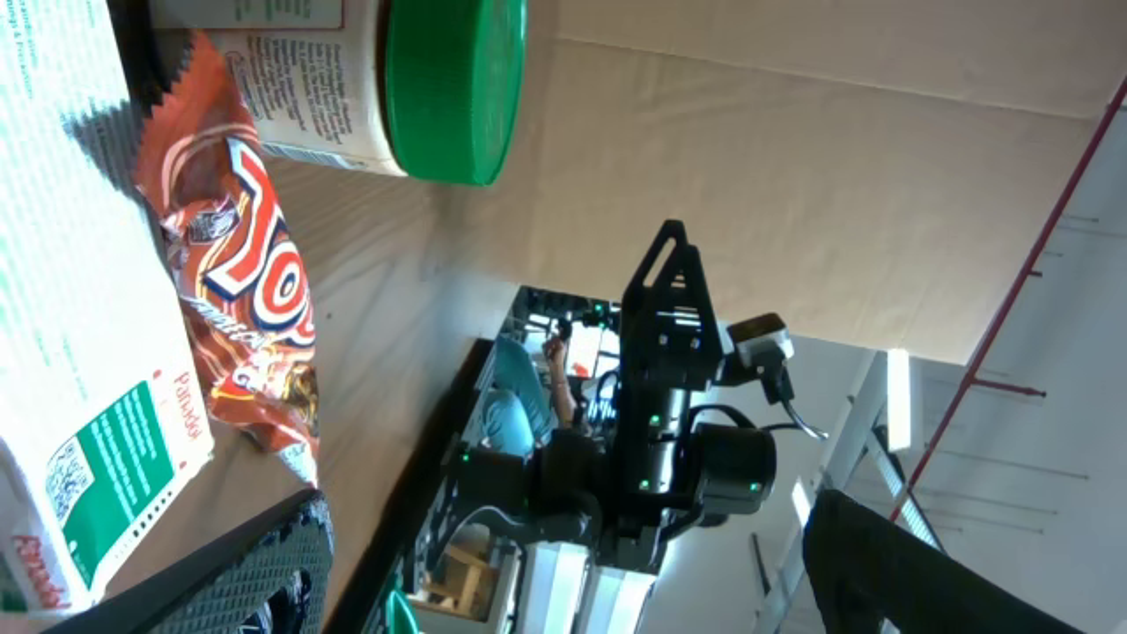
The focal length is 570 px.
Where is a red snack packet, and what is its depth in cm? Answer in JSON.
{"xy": [201, 176], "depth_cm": 12.6}
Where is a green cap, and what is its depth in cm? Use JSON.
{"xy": [455, 37], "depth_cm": 13.3}
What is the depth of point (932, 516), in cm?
341.8
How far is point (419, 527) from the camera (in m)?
0.43
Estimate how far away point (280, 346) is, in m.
0.18
